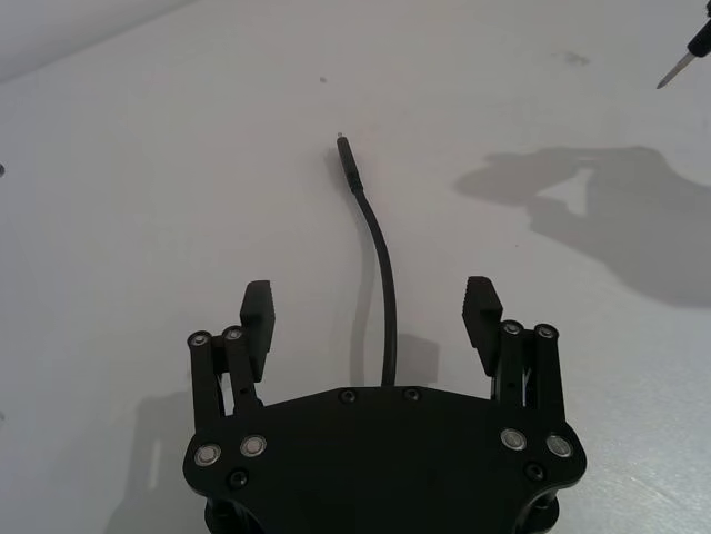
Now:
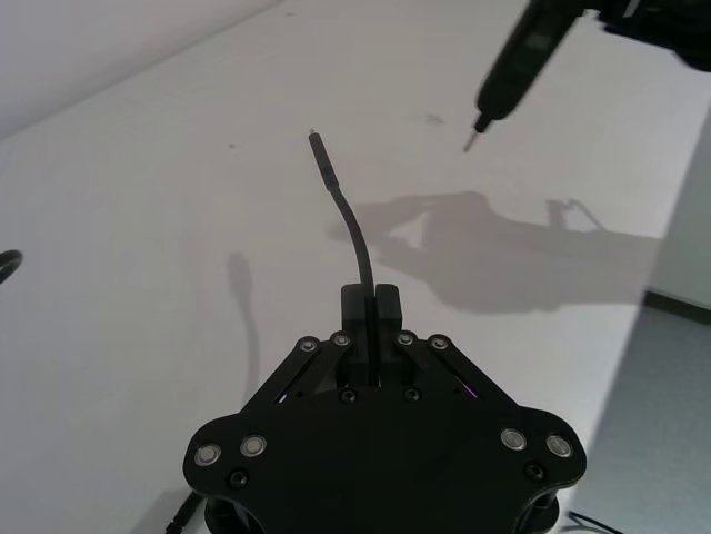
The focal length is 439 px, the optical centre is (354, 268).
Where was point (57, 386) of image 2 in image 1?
[102, 336]
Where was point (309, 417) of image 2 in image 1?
on the gripper
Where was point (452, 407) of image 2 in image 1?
on the gripper
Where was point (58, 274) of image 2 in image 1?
[107, 206]
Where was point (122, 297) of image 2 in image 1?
[180, 237]
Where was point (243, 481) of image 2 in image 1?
on the gripper
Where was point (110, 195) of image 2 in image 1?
[167, 123]
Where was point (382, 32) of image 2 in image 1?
out of view
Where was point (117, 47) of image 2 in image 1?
out of view
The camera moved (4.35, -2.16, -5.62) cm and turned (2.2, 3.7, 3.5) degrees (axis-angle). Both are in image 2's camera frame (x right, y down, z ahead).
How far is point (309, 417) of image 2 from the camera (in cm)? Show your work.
In image 1: it moves with the camera, so can't triangulate
Depth ≈ 10.5 cm
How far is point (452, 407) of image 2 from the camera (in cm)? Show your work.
In image 1: it moves with the camera, so can't triangulate
Depth ≈ 10.7 cm
